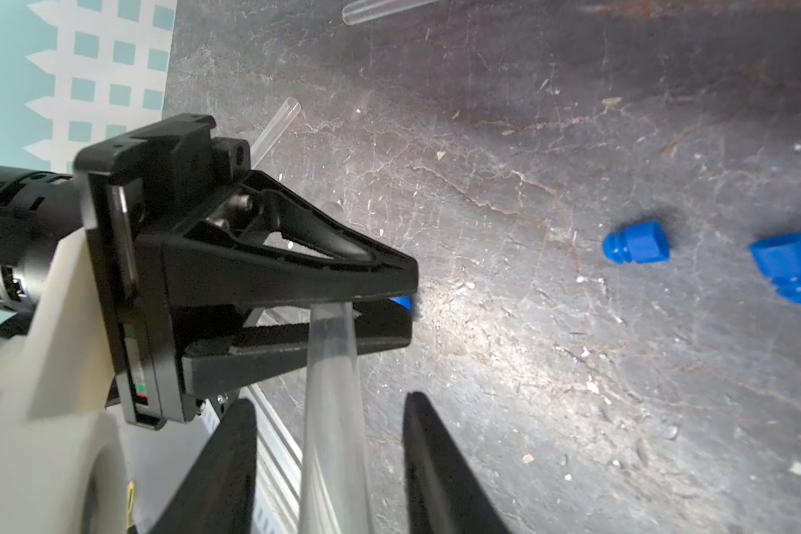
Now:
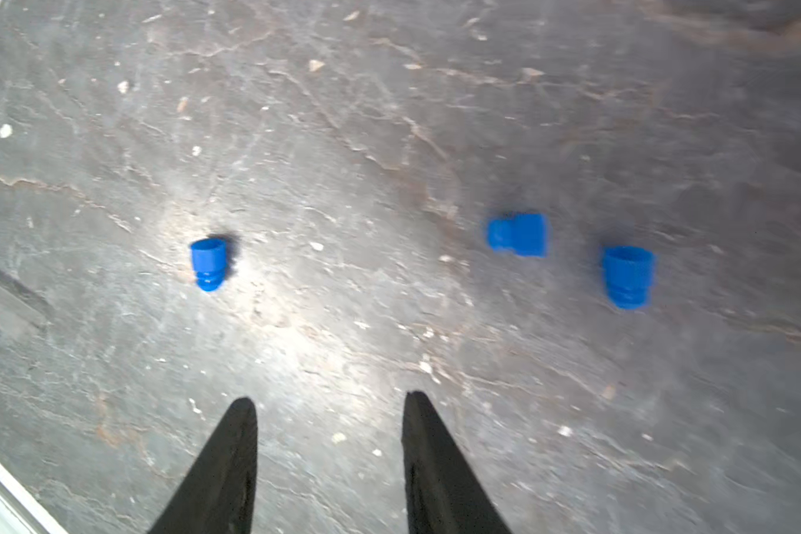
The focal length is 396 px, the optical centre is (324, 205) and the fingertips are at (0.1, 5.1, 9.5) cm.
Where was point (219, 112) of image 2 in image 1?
[389, 204]
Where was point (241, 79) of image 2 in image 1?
[398, 179]
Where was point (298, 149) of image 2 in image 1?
[442, 215]
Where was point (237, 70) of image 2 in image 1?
[394, 174]
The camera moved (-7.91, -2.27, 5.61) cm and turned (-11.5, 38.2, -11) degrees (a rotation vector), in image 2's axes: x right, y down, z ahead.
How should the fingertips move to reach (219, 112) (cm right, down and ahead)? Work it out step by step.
Match in image 1: (389, 204)
Lens distortion: small
Corrected for the turn = (389, 204) rotated by (11.5, -38.2, 11) degrees = (113, 101)
Shift in x = 113 − 219 = -106 px
Pixels from centre = 113 − 324 = -211 px
Depth = (focal length × move right − pixels from centre × move ahead) / shift = (396 × (-7.91) − (-211) × 5.61) / (-106) = (-3132.36 − (-1183.71)) / (-106) = -1948.65 / (-106) = 18.4 cm
Right of the camera ≈ -4.9 cm
Down from the camera ≈ -4.0 cm
From the fingertips = (right, down, depth) − fingertips = (-4.9, -4.0, 18.4) − (0.1, 5.1, 9.5) = (-5.0, -9.1, 8.9) cm
Between the fingers? no
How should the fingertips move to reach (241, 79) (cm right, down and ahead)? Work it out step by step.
Match in image 1: (398, 179)
Lens distortion: small
Corrected for the turn = (398, 179) rotated by (11.5, -38.2, 11) degrees = (129, 75)
Shift in x = 129 − 241 = -112 px
Pixels from centre = 129 − 324 = -195 px
Depth = (focal length × move right − pixels from centre × move ahead) / shift = (396 × (-7.91) − (-195) × 5.61) / (-112) = (-3132.36 − (-1093.95)) / (-112) = -2038.41 / (-112) = 18.2 cm
Right of the camera ≈ -3.8 cm
Down from the camera ≈ -5.4 cm
From the fingertips = (right, down, depth) − fingertips = (-3.8, -5.4, 18.2) − (0.1, 5.1, 9.5) = (-3.9, -10.5, 8.7) cm
Between the fingers? no
